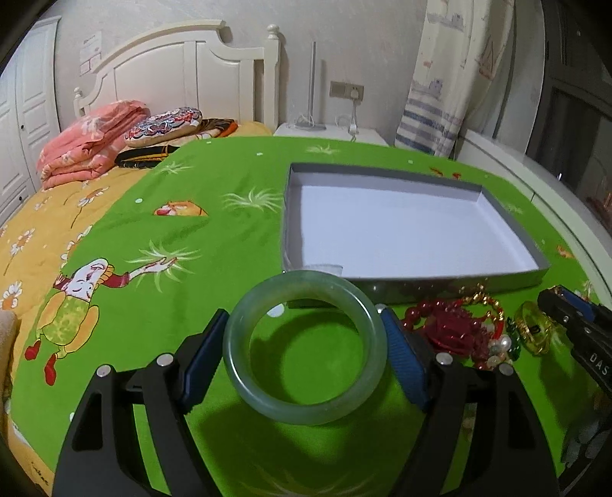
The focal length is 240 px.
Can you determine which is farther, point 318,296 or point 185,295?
point 185,295

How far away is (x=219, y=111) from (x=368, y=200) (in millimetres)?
1193

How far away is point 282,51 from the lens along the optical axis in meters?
0.858

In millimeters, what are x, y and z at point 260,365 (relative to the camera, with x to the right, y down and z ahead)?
(-27, 69, 129)

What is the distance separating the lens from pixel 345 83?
97.9 cm

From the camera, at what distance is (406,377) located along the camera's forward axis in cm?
7.7

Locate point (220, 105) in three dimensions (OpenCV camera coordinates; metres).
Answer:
(-0.457, -0.790, 1.038)

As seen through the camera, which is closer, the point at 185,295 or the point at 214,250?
the point at 185,295

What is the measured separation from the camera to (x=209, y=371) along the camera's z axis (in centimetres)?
8.2

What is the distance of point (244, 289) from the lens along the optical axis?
0.553 feet

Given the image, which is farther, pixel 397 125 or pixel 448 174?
pixel 397 125

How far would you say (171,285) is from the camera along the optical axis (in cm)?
16.5

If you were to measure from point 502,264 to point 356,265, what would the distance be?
18.1 cm

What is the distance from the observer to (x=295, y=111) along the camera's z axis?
3.585ft

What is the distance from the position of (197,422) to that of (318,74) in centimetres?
132.0

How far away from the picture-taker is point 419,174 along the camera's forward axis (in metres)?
0.270

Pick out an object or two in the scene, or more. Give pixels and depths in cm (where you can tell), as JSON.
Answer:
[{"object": "pale green jade bangle", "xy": [303, 414]}, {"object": "white headboard", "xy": [179, 64]}, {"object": "open grey box", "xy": [416, 285], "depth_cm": 14.6}, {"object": "patterned pillow", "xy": [165, 124], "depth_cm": 72.7}, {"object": "dark red rose", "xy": [454, 332], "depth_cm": 12.2}]

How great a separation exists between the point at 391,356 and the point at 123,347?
0.568ft
